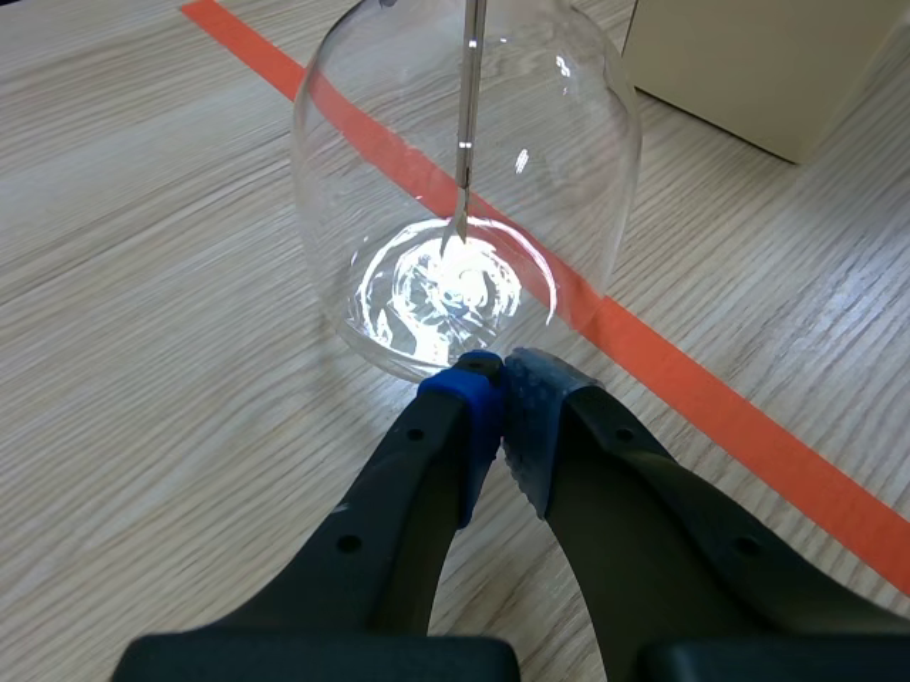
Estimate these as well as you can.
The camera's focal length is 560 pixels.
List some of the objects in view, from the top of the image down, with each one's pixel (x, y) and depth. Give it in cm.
- beige box: [778, 76]; 22.3 cm
- red tape strip: [860, 522]; 15.5 cm

